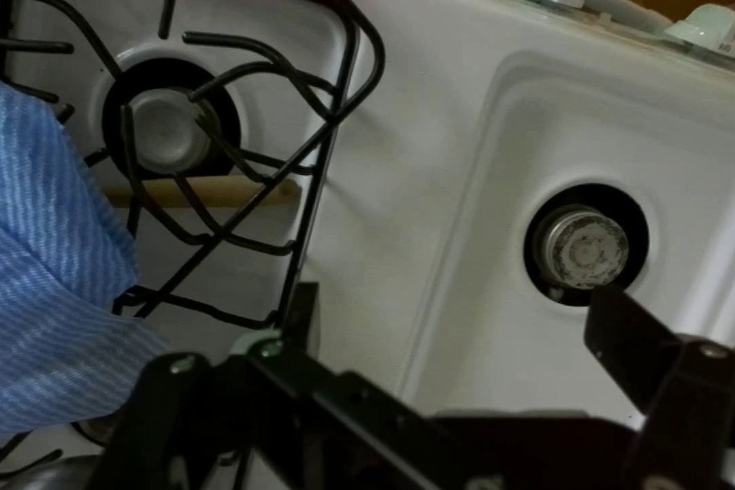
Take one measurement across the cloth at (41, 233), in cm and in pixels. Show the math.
Actual size ≈ 19.3 cm
Opposite edges: (41, 101), (41, 426)
Apparent size = 426 - 101 = 325 px
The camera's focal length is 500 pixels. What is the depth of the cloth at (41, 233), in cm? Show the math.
Depth = focal length × actual size / apparent size = 500 × 19.3 / 325 = 29.7 cm
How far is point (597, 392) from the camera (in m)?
0.430
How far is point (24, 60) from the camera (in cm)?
34.9
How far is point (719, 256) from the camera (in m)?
0.399
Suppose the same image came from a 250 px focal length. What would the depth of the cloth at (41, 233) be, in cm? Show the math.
Depth = focal length × actual size / apparent size = 250 × 19.3 / 325 = 14.8 cm
